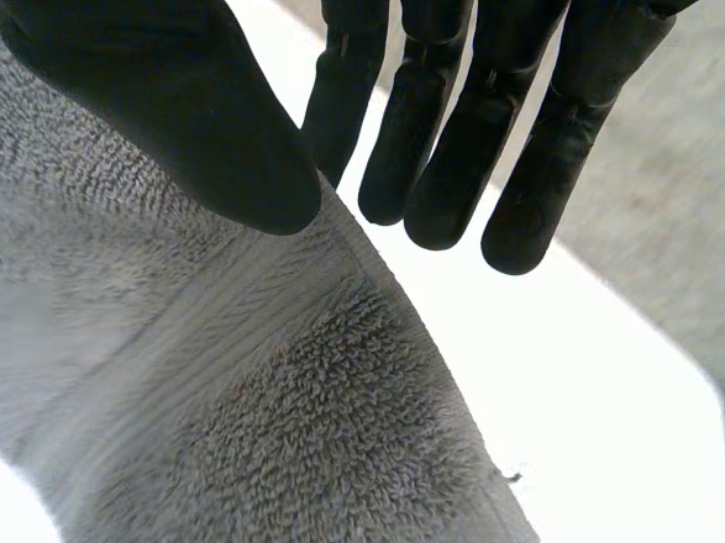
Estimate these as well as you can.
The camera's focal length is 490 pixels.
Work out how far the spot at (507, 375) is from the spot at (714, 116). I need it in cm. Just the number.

37.3

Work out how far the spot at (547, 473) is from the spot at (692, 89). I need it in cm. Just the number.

44.4

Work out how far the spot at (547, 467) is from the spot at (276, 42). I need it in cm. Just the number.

61.4

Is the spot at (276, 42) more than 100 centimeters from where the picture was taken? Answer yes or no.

No.

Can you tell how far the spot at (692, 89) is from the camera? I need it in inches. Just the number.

20.8

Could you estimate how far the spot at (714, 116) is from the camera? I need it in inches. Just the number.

20.8

